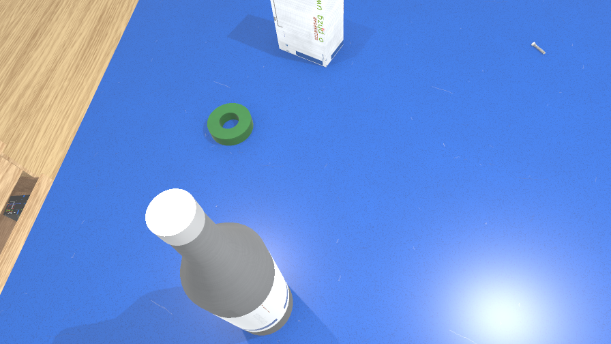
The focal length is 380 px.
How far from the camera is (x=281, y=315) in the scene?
427 millimetres

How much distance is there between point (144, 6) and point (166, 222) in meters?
0.735

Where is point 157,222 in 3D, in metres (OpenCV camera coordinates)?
(-0.086, 0.029, 0.218)

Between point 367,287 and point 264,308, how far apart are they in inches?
6.89

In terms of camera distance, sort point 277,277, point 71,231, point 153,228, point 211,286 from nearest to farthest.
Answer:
point 153,228, point 211,286, point 277,277, point 71,231

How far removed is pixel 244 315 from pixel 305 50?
474 mm

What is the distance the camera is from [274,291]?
0.357 metres

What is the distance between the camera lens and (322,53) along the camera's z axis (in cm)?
64.5

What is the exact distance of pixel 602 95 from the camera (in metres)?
0.592

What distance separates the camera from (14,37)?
2158mm

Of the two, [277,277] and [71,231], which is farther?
[71,231]

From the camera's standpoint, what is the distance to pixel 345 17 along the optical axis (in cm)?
72.7

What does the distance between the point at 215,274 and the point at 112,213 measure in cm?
36.4

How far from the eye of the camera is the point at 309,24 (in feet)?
1.986

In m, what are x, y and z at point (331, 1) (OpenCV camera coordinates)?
(0.039, -0.259, 0.575)

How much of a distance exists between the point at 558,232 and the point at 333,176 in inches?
12.11

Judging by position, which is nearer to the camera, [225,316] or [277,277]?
[225,316]

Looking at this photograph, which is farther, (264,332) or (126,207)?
(126,207)

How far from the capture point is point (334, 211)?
53.6cm

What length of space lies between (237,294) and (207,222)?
0.275 feet

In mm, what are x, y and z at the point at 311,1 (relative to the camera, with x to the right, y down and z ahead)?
(10, -254, 563)

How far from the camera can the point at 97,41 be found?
208.5cm

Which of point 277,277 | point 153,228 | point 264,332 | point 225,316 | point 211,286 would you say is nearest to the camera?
point 153,228
